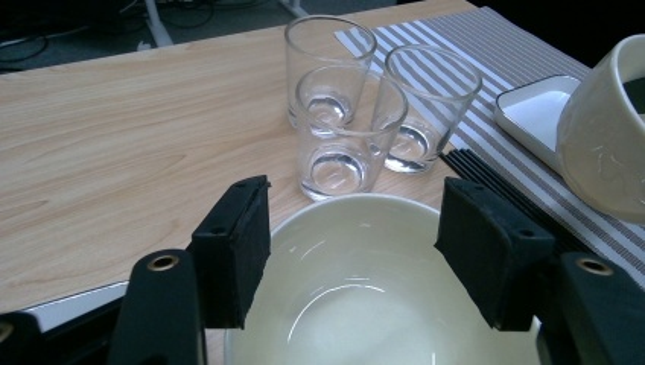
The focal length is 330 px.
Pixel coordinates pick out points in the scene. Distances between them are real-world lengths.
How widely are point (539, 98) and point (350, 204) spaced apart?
0.354 meters

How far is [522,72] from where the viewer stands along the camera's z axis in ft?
1.396

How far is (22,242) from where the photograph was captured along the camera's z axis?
21.5cm

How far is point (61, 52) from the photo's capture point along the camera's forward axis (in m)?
1.366

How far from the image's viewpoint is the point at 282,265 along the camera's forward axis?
0.480 feet

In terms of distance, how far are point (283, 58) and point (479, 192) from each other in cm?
34.1

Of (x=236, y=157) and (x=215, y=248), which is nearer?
(x=215, y=248)

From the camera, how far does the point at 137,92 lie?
321 millimetres

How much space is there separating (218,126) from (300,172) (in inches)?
3.98

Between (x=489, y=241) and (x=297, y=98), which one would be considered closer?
(x=489, y=241)

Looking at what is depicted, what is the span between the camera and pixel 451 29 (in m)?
0.483

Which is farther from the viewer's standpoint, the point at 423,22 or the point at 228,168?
the point at 423,22

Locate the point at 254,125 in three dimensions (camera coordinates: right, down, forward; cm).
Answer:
(-6.3, -5.4, 30.8)

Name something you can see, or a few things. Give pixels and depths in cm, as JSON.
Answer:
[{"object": "cream bowl", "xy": [365, 291], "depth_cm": 18.0}]

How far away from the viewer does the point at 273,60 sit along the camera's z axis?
38.1cm

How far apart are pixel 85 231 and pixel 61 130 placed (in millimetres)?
114

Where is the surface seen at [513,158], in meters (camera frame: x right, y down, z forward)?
(0.184, -0.023, 0.317)

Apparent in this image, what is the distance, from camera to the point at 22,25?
1402 mm
